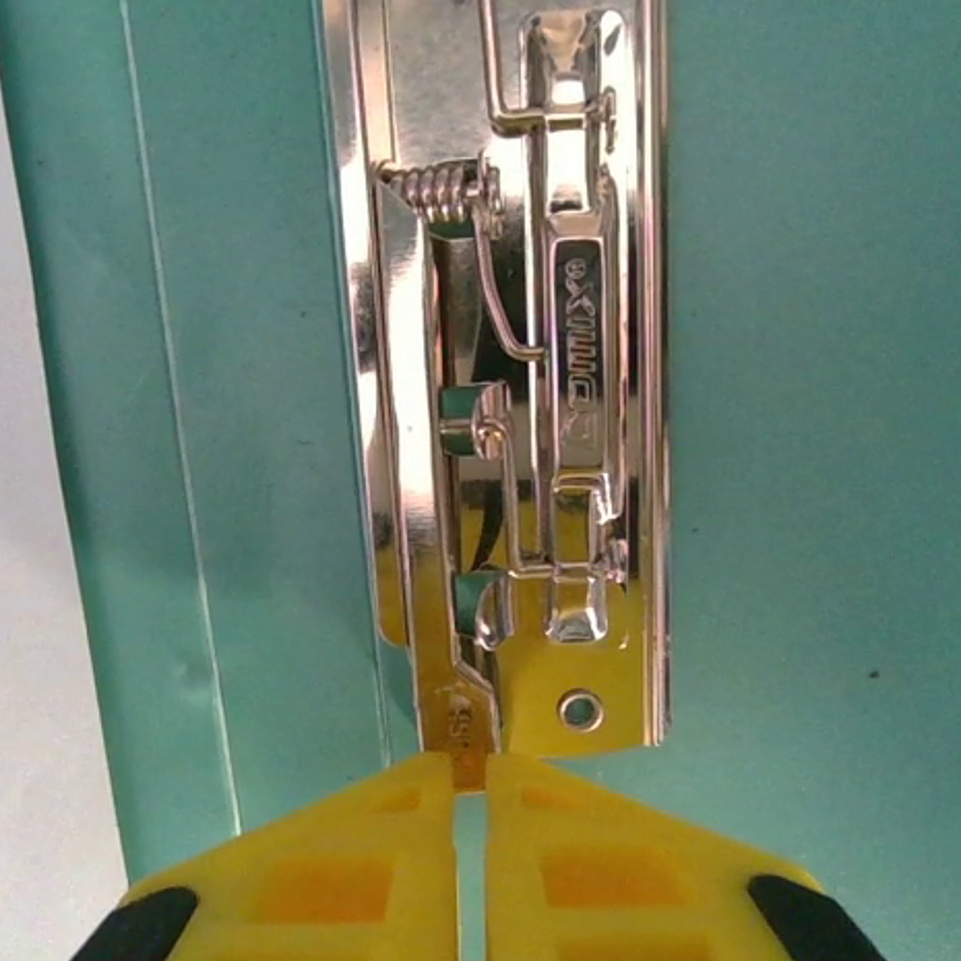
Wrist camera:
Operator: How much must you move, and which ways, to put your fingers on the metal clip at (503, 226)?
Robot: right 0.003 m, then up 0.060 m, then forward 0.023 m
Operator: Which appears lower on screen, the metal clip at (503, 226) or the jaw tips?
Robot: the jaw tips
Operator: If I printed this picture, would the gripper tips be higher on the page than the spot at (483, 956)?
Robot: yes
